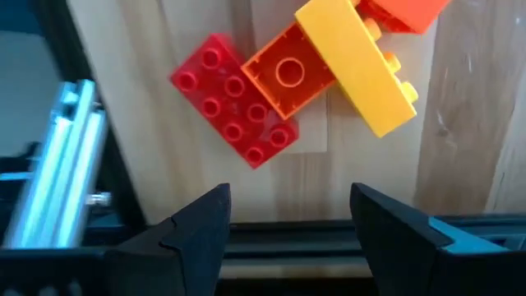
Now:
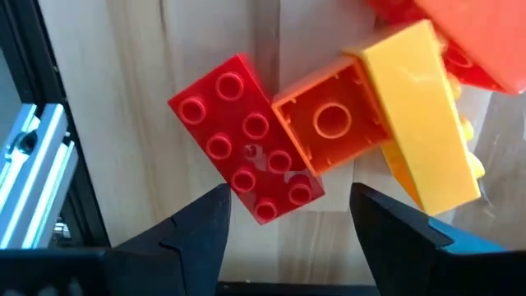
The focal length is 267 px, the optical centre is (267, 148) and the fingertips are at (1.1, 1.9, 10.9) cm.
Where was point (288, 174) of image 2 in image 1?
[266, 122]
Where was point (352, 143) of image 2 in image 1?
[310, 88]
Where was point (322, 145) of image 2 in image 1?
[287, 93]
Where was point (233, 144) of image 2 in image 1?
[220, 103]
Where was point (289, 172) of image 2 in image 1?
[266, 119]
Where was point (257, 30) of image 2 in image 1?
[234, 8]
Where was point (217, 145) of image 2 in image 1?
[208, 106]
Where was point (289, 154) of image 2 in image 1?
[263, 104]
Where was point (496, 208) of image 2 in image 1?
[455, 137]
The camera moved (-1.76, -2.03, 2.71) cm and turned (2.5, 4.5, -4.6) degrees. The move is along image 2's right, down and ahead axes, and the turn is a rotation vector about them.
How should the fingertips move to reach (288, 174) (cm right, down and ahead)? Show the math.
Match in image 1: (266, 122)
Lens distortion: small
Without the rotation = (266, 122) rotated by (-2.5, -4.5, 4.6) degrees = (247, 133)
Disparity in x = 247 - 288 = -41 px
Pixels from centre = 247 - 267 = -20 px
Depth = (focal length × move right - pixels from centre × move ahead) / disparity = (267 × (-1.76) - (-20) × 2.71) / (-41) = (-469.92 - (-54.2)) / (-41) = -415.72 / (-41) = 10.1 cm
Right of the camera = (x - centre x) × depth / focal length = (288 - 267) × 10.1 / 267 = 0.8 cm
Down from the camera = (y - centre y) × depth / focal length = (174 - 148) × 10.1 / 267 = 1.0 cm
Offset = (right, down, depth) - fingertips = (0.8, 1.0, 10.1) - (1.1, 1.9, 10.9) = (-0.3, -0.9, -0.8) cm
Between the fingers? maybe
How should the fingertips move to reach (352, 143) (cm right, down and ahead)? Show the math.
Match in image 1: (310, 88)
Lens distortion: small
Without the rotation = (310, 88) rotated by (-2.5, -4.5, 4.6) degrees = (293, 103)
Disparity in x = 293 - 352 = -59 px
Pixels from centre = 293 - 267 = 26 px
Depth = (focal length × move right - pixels from centre × move ahead) / disparity = (267 × (-1.76) - 26 × 2.71) / (-59) = (-469.92 - 70.46) / (-59) = -540.38 / (-59) = 9.2 cm
Right of the camera = (x - centre x) × depth / focal length = (352 - 267) × 9.2 / 267 = 2.9 cm
Down from the camera = (y - centre y) × depth / focal length = (143 - 148) × 9.2 / 267 = -0.2 cm
Offset = (right, down, depth) - fingertips = (2.9, -0.2, 9.2) - (1.1, 1.9, 10.9) = (1.8, -2.1, -1.7) cm
Between the fingers? no
